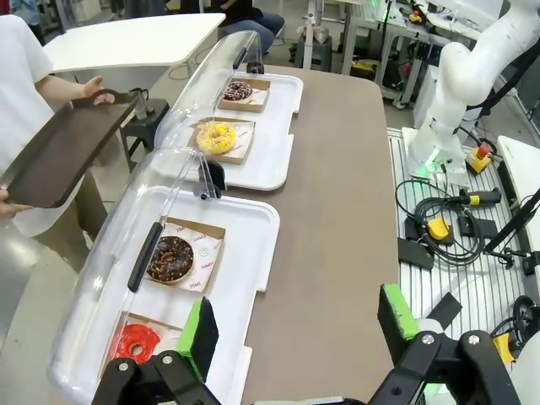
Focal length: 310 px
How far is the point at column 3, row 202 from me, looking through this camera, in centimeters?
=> 47.4 cm
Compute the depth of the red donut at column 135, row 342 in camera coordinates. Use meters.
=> 0.428 m
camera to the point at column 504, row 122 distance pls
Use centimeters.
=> 237.0 cm
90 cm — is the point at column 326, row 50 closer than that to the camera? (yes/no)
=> no
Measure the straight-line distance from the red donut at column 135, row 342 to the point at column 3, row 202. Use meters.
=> 0.419 m
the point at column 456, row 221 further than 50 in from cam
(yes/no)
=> no
